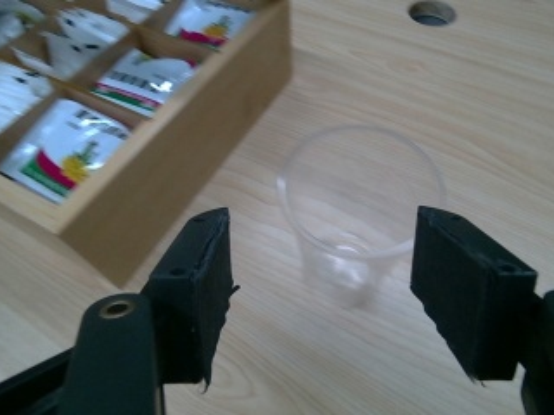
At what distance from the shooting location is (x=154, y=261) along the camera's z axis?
253 mm

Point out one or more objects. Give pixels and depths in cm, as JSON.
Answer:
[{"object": "cup", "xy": [362, 199], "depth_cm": 25.4}, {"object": "box wall", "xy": [184, 163], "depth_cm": 24.7}]

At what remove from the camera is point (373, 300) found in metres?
0.23

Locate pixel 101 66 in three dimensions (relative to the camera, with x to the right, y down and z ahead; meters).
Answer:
(-0.116, -0.094, 0.253)

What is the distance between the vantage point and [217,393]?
0.677 feet

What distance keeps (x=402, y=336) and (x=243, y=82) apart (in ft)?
0.66

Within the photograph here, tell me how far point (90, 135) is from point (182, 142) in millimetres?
51

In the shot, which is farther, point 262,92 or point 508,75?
point 508,75

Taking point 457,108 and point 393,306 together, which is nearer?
point 393,306

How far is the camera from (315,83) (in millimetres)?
338

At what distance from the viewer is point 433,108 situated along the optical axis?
31.5cm

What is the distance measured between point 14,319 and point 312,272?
0.19 meters

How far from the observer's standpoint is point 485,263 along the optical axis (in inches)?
2.73

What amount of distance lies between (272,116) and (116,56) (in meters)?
0.12

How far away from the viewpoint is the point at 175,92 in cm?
22.8

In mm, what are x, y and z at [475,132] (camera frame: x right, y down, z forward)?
(161, -61, 299)

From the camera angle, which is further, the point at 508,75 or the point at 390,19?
the point at 390,19

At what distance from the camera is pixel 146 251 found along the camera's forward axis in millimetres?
250
